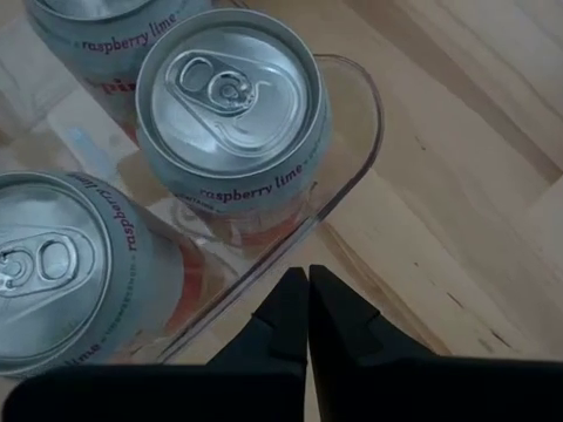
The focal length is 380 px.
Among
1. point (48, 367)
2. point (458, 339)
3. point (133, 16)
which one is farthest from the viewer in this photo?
point (458, 339)

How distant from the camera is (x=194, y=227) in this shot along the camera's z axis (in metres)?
0.226

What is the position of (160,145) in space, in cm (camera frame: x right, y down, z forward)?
(-3.3, -1.8, 10.2)

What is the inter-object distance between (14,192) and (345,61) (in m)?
0.213

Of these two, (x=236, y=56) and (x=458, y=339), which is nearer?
(x=236, y=56)

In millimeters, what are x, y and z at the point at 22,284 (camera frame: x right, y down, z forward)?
(-65, 18, 91)

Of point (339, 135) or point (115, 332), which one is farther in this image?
point (339, 135)

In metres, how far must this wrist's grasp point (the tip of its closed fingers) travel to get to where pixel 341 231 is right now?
0.124

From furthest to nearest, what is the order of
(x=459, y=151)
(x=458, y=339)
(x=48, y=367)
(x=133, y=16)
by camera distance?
(x=459, y=151) → (x=458, y=339) → (x=133, y=16) → (x=48, y=367)

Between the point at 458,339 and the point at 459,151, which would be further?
the point at 459,151

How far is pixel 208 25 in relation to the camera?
4.24 inches

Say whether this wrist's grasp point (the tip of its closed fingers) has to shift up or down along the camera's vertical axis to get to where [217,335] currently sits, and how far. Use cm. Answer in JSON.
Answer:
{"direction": "down", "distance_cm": 5.2}

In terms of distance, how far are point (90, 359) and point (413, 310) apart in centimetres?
17.7

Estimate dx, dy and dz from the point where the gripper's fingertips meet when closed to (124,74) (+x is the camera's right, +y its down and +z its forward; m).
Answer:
(-0.058, -0.065, 0.015)

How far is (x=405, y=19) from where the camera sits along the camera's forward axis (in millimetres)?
260

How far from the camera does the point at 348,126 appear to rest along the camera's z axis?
24.3 cm

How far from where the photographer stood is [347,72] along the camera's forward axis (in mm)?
251

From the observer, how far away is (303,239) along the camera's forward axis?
227 mm

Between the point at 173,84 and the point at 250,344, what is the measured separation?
75 mm

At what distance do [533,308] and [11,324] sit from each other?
0.252 meters

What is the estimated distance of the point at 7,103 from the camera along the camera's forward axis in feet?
0.785

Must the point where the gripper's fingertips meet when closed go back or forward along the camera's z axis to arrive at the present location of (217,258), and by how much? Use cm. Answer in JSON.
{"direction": "forward", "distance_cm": 11.4}

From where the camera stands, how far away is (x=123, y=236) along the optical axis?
0.329 ft

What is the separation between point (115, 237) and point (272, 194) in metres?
0.046

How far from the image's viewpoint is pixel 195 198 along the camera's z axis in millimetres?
114

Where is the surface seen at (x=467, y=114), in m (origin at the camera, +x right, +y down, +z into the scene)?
(0.118, -0.062, 0.247)

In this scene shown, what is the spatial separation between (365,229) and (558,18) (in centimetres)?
19.9
